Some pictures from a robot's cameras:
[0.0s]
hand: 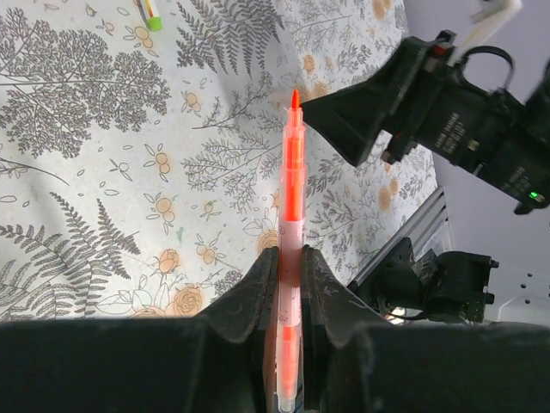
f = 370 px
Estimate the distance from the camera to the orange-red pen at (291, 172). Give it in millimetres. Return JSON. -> {"estimate_mm": 130}
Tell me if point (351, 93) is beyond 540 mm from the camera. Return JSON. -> {"estimate": false}
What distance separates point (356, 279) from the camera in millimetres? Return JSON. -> {"estimate_mm": 501}
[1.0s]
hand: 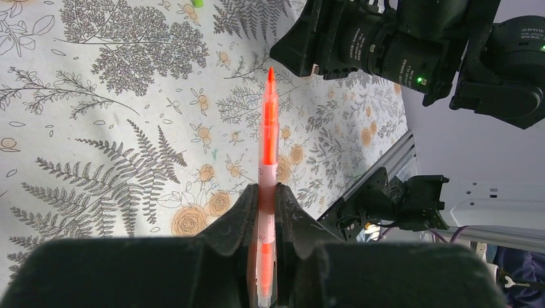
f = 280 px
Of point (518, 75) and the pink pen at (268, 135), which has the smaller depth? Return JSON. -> {"estimate": "pink pen at (268, 135)"}
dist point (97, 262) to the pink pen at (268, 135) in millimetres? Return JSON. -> {"estimate_mm": 103}
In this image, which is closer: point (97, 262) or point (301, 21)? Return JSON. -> {"estimate": "point (97, 262)"}
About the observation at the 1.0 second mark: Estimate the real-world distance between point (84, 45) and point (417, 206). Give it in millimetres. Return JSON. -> {"estimate_mm": 476}
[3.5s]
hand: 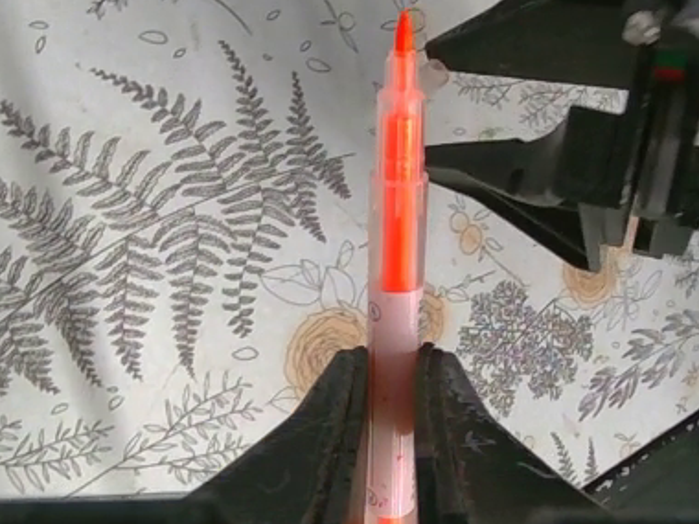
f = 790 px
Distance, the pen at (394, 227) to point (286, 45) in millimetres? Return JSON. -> {"estimate_mm": 166}
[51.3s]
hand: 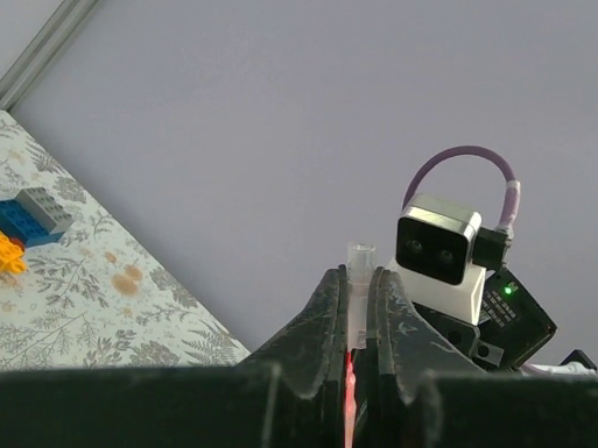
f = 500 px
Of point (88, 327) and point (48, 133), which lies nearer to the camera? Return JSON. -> {"estimate": "point (88, 327)"}
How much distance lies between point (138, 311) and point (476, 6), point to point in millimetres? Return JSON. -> {"estimate_mm": 645}
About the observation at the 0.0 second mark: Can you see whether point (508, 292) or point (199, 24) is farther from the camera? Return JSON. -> {"estimate": "point (508, 292)"}
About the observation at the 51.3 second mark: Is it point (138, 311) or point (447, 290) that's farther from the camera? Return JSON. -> {"estimate": "point (138, 311)"}
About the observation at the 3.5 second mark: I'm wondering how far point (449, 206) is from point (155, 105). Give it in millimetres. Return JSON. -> {"estimate_mm": 126}
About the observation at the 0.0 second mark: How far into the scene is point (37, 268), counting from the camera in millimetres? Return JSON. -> {"estimate_mm": 234}
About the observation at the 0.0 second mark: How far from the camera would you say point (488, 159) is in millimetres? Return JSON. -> {"estimate_mm": 261}
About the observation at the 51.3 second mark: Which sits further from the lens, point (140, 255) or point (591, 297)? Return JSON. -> {"estimate": "point (140, 255)"}
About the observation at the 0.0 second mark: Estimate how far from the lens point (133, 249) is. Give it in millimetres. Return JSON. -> {"estimate_mm": 278}
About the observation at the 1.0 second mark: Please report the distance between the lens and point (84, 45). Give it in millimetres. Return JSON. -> {"estimate_mm": 226}
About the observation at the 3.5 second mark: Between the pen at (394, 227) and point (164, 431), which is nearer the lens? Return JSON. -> {"estimate": "pen at (394, 227)"}
